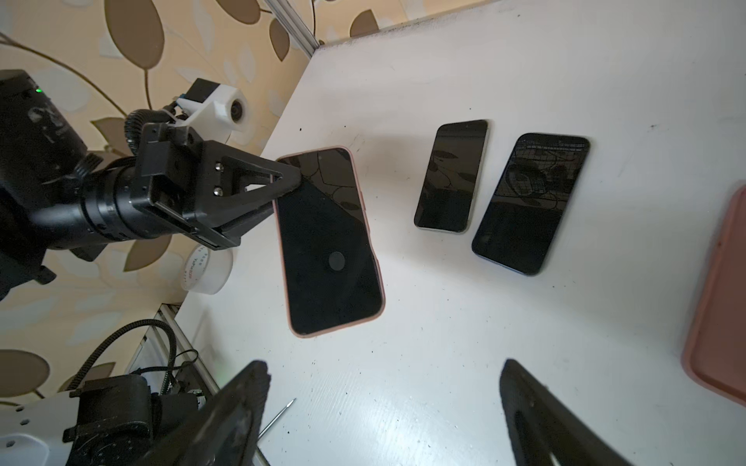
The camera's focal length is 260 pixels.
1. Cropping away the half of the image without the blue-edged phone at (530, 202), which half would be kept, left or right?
Right
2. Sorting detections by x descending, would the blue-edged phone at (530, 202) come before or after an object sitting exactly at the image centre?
Before
